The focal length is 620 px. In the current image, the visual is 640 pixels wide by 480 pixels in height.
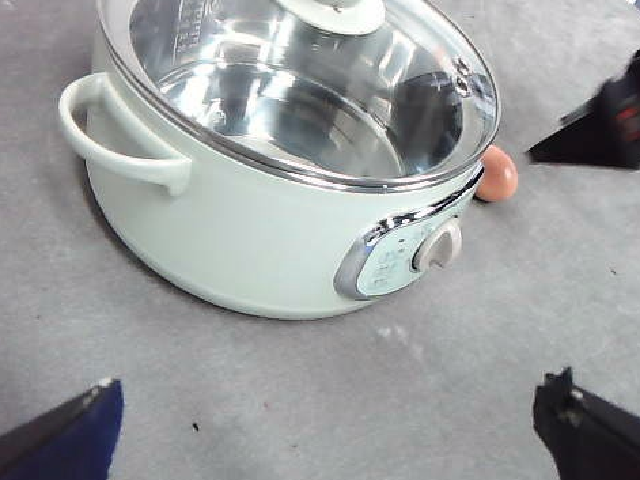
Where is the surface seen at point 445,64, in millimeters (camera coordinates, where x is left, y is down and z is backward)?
(-84, -118, -421)

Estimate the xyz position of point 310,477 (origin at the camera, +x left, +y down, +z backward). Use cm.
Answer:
(0.5, 13.3, -33.9)

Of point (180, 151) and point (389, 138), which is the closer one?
point (180, 151)

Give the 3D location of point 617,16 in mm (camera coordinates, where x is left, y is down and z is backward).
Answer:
(-437, -327, -922)

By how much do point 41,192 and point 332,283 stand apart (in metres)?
0.212

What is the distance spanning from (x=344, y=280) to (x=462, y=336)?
0.445 feet

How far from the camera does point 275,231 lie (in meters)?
0.314

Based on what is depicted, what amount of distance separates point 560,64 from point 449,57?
415 millimetres

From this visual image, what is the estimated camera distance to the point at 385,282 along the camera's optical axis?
35.8cm

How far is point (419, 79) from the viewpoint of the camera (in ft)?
1.424

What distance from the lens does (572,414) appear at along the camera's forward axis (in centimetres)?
11.4

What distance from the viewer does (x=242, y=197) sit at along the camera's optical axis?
30.2 centimetres

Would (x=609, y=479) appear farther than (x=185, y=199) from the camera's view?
No

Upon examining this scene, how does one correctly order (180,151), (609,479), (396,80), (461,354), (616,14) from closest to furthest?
(609,479), (180,151), (461,354), (396,80), (616,14)

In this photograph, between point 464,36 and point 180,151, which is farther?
point 464,36

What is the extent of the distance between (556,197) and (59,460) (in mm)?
555

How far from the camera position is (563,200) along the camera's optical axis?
0.584 metres

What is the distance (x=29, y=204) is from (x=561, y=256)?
41.7 cm

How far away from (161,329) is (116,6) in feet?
0.600

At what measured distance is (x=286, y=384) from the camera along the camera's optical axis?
373 mm

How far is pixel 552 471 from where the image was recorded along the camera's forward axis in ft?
1.265

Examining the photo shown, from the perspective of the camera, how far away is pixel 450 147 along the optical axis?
37.2 centimetres

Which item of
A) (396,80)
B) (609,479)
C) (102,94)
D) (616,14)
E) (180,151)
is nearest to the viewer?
(609,479)
